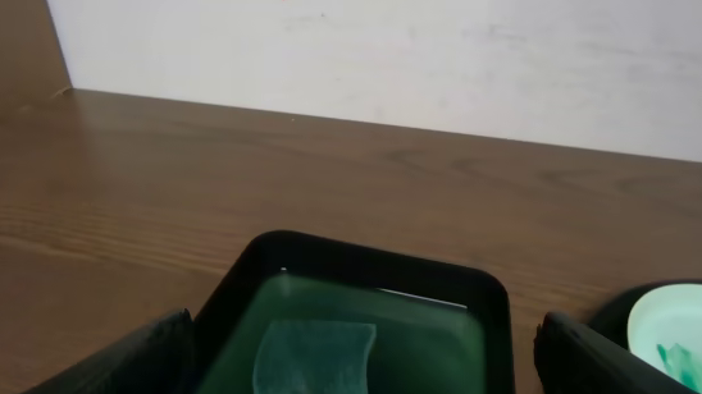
### Assess if the point at (x=89, y=270) is at a larger distance from the camera than the point at (x=432, y=54). Reply YES or NO.
NO

### Tell me the distance from the viewpoint to the point at (x=80, y=177). No need to be exact.
Around 451 millimetres

### camera to the point at (x=142, y=13) distance pls
No need to be exact.
Around 585 millimetres

### Is the camera more than 800 millimetres away from the point at (x=156, y=212)? Reply YES or NO.
NO

### what is distance of the point at (x=333, y=390) to the camera
No need to be exact.
Around 232 millimetres

### How far is the point at (x=418, y=323) from me, looking through this camera? No need to be exact.
Around 304 millimetres

